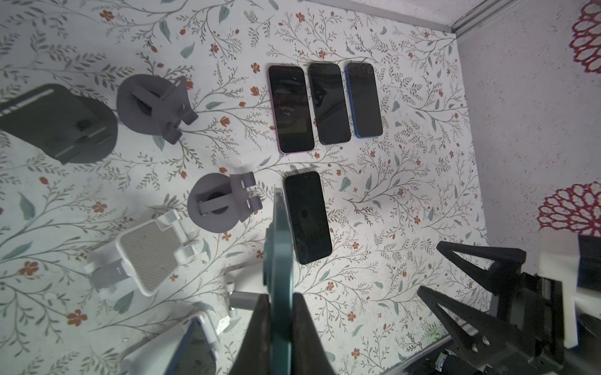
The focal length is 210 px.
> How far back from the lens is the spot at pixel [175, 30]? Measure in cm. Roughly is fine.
32 centimeters
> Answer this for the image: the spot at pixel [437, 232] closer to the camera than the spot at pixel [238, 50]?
no
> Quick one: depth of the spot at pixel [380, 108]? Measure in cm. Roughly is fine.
46 centimeters
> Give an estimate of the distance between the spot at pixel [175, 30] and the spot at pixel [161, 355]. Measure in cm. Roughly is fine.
43 centimeters
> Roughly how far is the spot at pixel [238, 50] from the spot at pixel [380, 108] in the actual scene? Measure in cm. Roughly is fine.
32 centimeters
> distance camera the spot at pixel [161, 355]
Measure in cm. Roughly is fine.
27 centimeters
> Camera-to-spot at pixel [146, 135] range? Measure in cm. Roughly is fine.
30 centimeters
